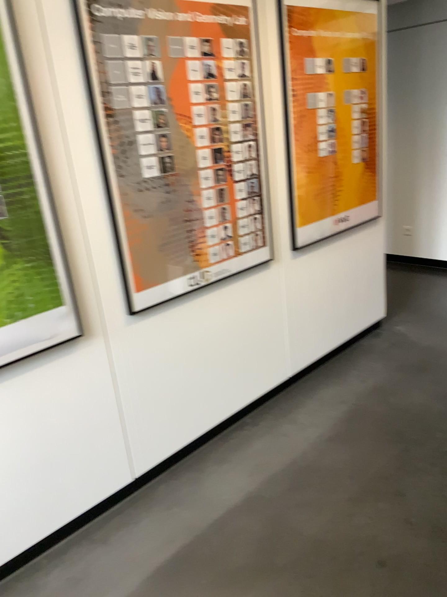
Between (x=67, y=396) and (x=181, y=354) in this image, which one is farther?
(x=181, y=354)

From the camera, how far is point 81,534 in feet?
6.85

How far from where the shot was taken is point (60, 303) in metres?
1.85

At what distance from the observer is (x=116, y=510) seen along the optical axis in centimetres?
219

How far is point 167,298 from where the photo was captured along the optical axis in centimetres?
224

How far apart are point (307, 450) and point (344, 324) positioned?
3.75ft

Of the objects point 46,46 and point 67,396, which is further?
point 67,396

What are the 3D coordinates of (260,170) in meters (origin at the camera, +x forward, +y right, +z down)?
(2.51, 0.19, -0.61)

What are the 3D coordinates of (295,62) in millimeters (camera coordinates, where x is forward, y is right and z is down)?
(2551, 375, -1172)

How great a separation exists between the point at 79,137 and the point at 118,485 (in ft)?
4.84

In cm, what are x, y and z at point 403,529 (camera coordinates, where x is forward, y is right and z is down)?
(194, 70, 92)

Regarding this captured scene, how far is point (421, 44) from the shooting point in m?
4.34

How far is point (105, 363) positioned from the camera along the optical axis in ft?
6.77

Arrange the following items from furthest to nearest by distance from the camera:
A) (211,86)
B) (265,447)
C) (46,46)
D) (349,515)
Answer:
(265,447), (211,86), (349,515), (46,46)

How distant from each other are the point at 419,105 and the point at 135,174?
3513 mm

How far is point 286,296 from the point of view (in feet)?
9.39

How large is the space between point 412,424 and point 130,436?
1.42 metres

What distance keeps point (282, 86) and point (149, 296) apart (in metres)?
1.27

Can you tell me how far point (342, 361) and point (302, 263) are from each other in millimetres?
770

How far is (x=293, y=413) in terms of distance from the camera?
2.76 meters

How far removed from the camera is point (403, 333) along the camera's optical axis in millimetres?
3576

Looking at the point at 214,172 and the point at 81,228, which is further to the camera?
the point at 214,172

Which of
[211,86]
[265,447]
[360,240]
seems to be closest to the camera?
[211,86]
